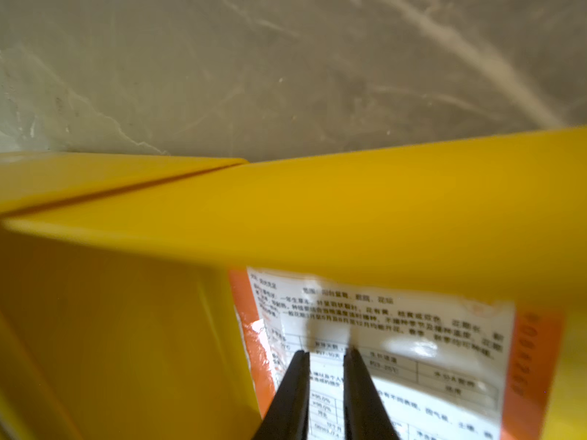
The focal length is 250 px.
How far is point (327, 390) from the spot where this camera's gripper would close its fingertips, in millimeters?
14

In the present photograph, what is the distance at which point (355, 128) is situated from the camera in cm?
7.2

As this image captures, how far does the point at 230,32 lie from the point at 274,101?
0.082ft

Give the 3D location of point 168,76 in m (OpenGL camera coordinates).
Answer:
(-0.050, 0.054, -0.107)

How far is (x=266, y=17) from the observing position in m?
0.076

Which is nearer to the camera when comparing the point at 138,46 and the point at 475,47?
the point at 475,47

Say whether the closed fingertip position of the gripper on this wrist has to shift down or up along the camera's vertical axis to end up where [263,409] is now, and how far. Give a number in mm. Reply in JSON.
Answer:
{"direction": "down", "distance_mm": 46}

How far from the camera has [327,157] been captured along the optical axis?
7.9 cm

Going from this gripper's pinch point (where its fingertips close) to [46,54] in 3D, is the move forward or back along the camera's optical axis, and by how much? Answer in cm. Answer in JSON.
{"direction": "forward", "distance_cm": 5.8}

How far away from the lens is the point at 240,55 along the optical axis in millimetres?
85

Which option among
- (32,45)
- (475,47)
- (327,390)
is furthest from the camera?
(32,45)

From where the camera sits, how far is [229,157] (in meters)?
0.103

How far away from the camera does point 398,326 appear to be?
0.074 meters

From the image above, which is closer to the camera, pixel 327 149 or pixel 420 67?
pixel 420 67

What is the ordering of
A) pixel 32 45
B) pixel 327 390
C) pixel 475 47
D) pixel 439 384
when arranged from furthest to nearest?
pixel 32 45, pixel 327 390, pixel 439 384, pixel 475 47

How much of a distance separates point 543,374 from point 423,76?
0.078 metres

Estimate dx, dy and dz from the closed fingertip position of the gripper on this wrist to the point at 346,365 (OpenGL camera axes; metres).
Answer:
(0.007, 0.006, 0.013)

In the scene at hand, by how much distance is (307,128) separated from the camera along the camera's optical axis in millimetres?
80

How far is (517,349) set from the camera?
5.8 centimetres

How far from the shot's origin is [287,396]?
72 mm

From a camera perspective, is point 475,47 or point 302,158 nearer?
point 475,47

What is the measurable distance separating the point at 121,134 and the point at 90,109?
2.7 cm

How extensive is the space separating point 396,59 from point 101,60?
0.449 ft

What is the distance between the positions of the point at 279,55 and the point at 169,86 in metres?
0.056

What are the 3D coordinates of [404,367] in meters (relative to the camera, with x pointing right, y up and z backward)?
(0.037, -0.045, -0.078)

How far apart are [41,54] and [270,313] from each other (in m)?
0.186

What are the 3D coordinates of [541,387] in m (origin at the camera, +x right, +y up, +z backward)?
(0.067, -0.042, -0.059)
